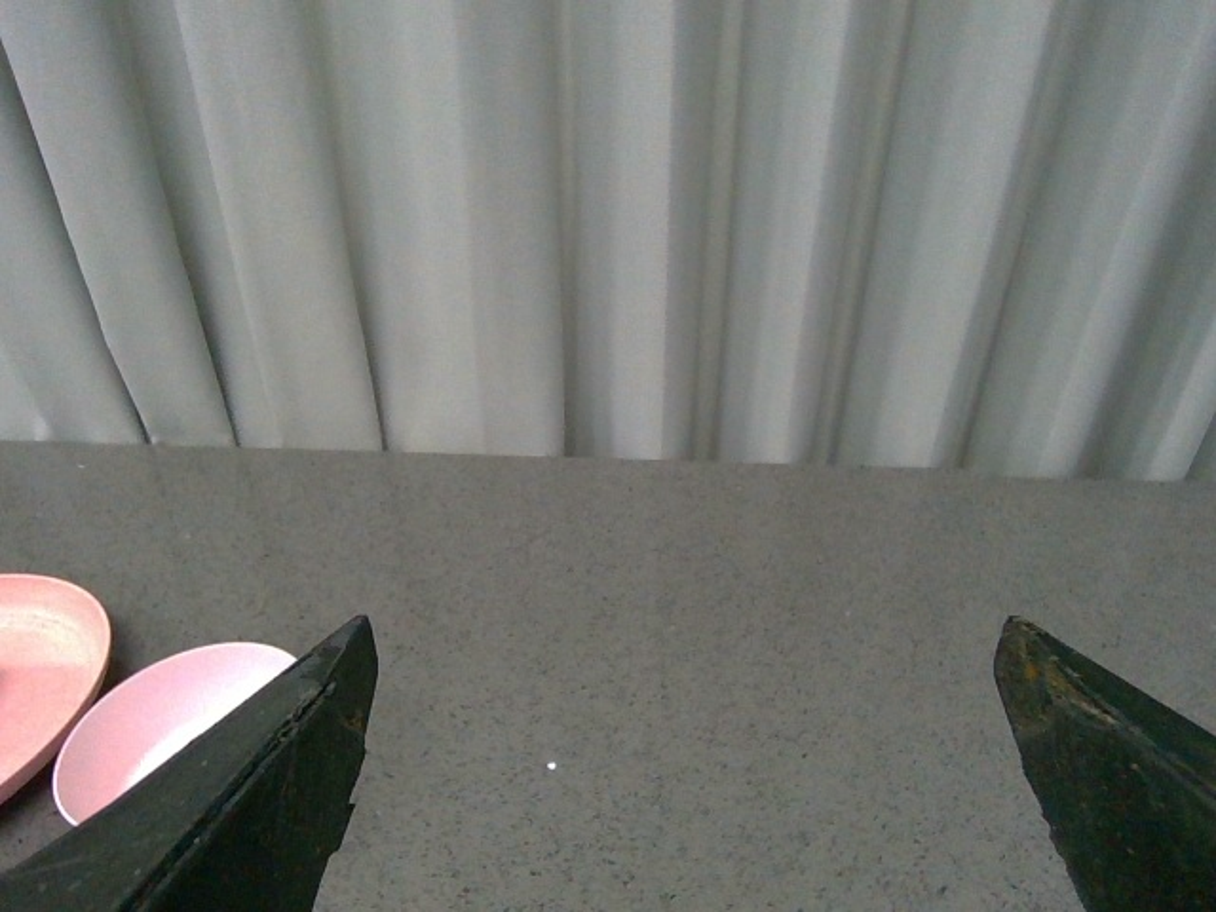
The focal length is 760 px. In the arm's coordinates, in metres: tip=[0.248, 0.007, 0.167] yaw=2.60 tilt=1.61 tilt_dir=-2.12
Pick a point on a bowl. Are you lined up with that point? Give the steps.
Bowl: pixel (143, 732)
Spot straight below the gripper: below the image
Error right in the image ≈ -0.267 m
Error up in the image ≈ 0.216 m
Image right, in the arm's axes = (cos(yaw), sin(yaw)) = (cos(2.60), sin(2.60)) = (-0.857, 0.516)
Image up, in the arm's axes = (-sin(yaw), cos(yaw)) = (-0.516, -0.857)
Move = error right * image right + error up * image up = -0.267 * (-0.857, 0.516) + 0.216 * (-0.516, -0.857) = (0.117, -0.323) m
Goal = tip + move = (0.248, 0.007) + (0.117, -0.323) = (0.365, -0.316) m
Length of the move = sqrt(0.117^2 + (-0.323)^2) = 0.344 m
Lined up (within 0.02 m)? 0.344 >= 0.02, so no
